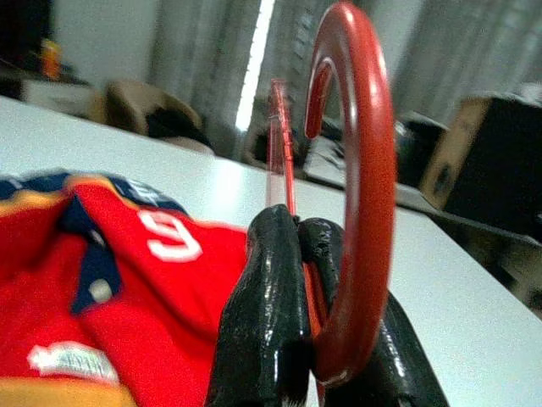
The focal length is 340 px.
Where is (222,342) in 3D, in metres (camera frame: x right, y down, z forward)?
(-0.009, 0.026, 0.063)

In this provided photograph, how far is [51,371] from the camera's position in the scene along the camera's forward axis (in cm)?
21.0

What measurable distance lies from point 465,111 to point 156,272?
1107mm

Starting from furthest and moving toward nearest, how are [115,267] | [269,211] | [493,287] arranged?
[493,287] > [115,267] > [269,211]

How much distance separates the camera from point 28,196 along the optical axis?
341mm

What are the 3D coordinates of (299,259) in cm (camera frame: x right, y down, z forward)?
(0.6, 1.3, 7.3)

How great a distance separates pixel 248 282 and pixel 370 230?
0.087 feet

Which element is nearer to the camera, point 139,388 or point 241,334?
point 241,334

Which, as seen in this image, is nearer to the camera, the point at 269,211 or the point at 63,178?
the point at 269,211

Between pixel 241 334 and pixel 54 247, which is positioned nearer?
pixel 241 334

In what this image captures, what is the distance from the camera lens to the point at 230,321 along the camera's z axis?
0.063 m

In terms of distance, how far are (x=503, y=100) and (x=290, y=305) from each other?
1073 millimetres

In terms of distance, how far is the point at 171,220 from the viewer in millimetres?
362

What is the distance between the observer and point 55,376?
0.681 ft

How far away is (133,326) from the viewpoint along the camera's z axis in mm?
246

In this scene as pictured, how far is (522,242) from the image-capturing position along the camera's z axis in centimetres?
97.4

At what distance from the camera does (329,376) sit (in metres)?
0.065

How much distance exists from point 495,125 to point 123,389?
40.94 inches

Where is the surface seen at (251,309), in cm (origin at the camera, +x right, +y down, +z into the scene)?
(-0.3, 2.0, 6.2)

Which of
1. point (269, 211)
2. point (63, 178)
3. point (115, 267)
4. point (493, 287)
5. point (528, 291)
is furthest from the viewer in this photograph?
point (528, 291)

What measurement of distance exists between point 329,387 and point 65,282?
0.273 meters

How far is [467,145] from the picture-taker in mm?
962

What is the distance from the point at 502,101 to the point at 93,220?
1.016 meters
